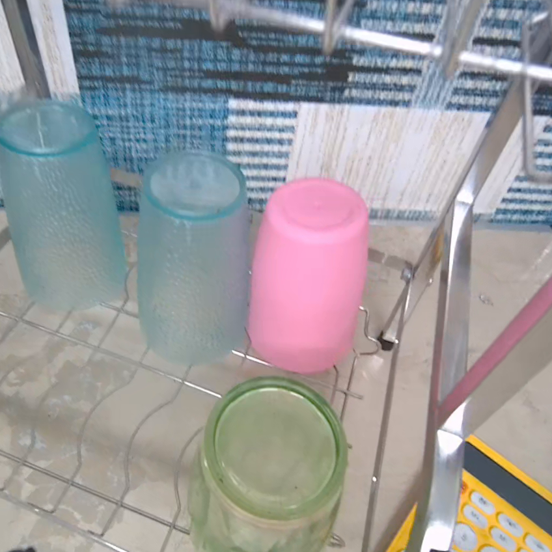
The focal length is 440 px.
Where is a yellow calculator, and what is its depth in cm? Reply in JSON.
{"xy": [503, 521], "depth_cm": 29.8}
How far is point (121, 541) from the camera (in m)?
0.293
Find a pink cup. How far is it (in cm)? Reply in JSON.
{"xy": [308, 276], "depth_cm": 25.2}
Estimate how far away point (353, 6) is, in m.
0.371
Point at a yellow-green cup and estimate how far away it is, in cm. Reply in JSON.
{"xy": [267, 487], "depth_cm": 17.5}
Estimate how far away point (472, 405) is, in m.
0.172
